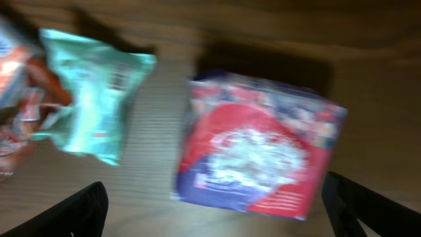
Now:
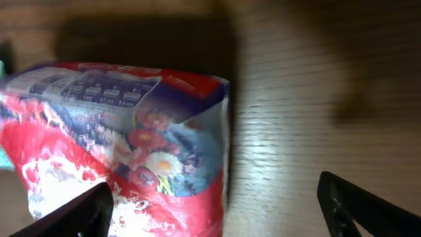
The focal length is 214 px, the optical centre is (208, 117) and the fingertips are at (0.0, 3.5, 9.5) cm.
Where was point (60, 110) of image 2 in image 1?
[276, 98]
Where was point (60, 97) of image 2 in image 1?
[276, 91]
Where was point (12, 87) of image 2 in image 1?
[237, 82]
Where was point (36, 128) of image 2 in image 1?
[250, 108]
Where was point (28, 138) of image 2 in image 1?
[234, 116]
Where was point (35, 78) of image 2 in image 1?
[242, 78]
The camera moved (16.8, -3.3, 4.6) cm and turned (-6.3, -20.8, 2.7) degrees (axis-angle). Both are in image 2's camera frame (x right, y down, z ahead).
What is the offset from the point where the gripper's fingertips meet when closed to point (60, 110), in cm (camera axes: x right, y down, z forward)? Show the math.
Same point in image 1: (276, 98)
Lens distortion: small
Without the rotation = (276, 98) rotated by (6.3, 20.8, -2.7) degrees = (378, 61)
Parallax in x = 378 - 60 = 318 px
Pixels from centre = 378 - 208 = 170 px
Depth = (focal length * move right - pixels from centre * move ahead) / parallax = (214 * 16.8 - 170 * 4.6) / 318 = (3595.2 - 782) / 318 = 2813.2 / 318 = 8.8 cm
Right of the camera = (x - centre x) * depth / focal length = (60 - 208) * 8.8 / 214 = -6.1 cm
Down from the camera = (y - centre y) * depth / focal length = (110 - 117) * 8.8 / 214 = -0.3 cm
Offset = (right, down, depth) - fingertips = (-6.1, -0.3, 8.8) - (0.0, 3.5, 9.5) = (-6.1, -3.8, -0.7) cm
Between the fingers? no
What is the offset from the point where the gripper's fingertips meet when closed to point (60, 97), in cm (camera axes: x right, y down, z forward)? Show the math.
Same point in image 1: (276, 91)
Lens distortion: small
Without the rotation = (276, 91) rotated by (6.3, 20.8, -2.7) degrees = (379, 52)
Parallax in x = 379 - 60 = 319 px
Pixels from centre = 379 - 208 = 171 px
Depth = (focal length * move right - pixels from centre * move ahead) / parallax = (214 * 16.8 - 171 * 4.6) / 319 = (3595.2 - 786.6) / 319 = 2808.6 / 319 = 8.8 cm
Right of the camera = (x - centre x) * depth / focal length = (60 - 208) * 8.8 / 214 = -6.1 cm
Down from the camera = (y - centre y) * depth / focal length = (97 - 117) * 8.8 / 214 = -0.8 cm
Offset = (right, down, depth) - fingertips = (-6.1, -0.8, 8.8) - (0.0, 3.5, 9.5) = (-6.1, -4.3, -0.7) cm
Between the fingers? no
